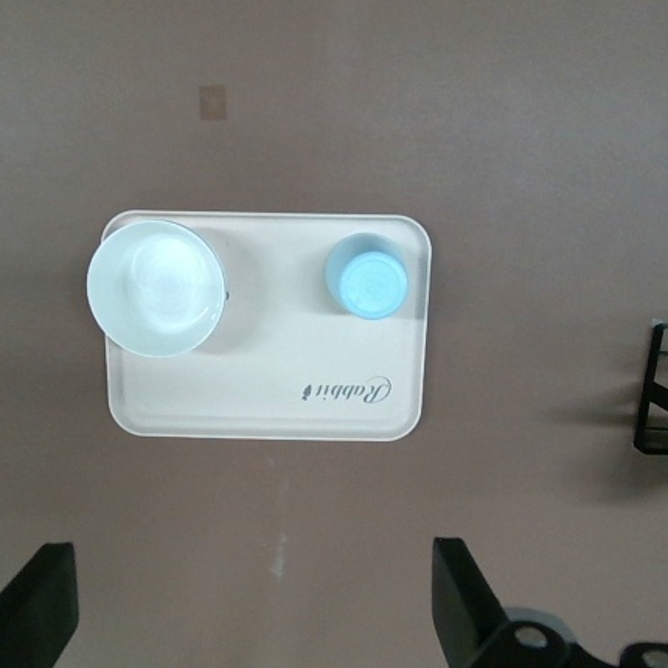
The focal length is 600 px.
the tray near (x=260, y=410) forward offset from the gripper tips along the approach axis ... 43cm.
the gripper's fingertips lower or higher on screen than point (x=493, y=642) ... Higher.
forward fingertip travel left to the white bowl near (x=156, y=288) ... 40cm.
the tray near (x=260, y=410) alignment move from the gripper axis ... Left: 3cm, down: 6cm.
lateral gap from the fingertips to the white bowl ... Left: 12cm.
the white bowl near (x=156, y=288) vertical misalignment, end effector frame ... Up: 6cm.
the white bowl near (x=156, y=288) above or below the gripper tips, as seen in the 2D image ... Above.
